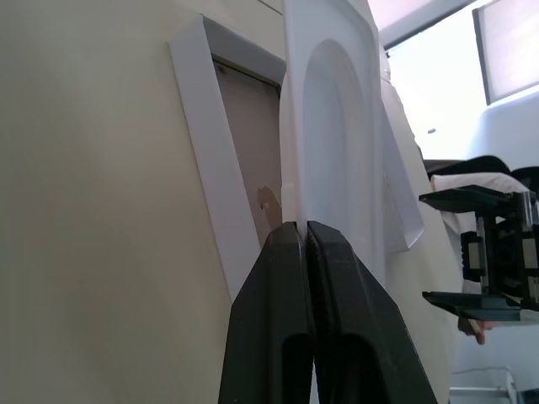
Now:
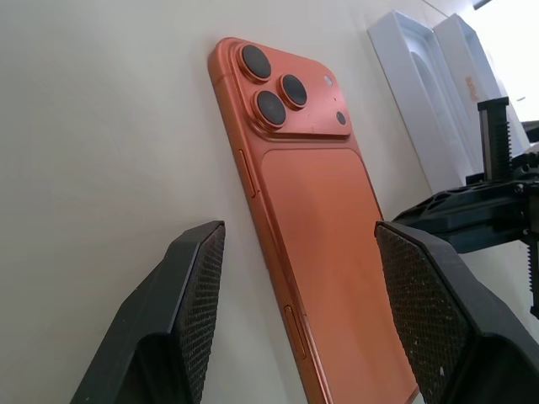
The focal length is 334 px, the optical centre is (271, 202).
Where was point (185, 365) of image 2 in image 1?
on the gripper
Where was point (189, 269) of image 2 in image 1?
on the gripper
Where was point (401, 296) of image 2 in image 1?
on the gripper
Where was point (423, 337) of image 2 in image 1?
on the gripper
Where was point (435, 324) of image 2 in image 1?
on the gripper
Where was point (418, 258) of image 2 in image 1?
on the gripper
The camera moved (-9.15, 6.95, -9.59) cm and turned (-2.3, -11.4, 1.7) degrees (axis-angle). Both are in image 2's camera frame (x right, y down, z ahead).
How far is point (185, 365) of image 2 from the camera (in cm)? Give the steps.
Match in image 1: it moves with the camera, so can't triangulate
Depth ≈ 6.3 cm
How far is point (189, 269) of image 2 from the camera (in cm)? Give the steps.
Match in image 1: it moves with the camera, so can't triangulate
Depth ≈ 7.1 cm
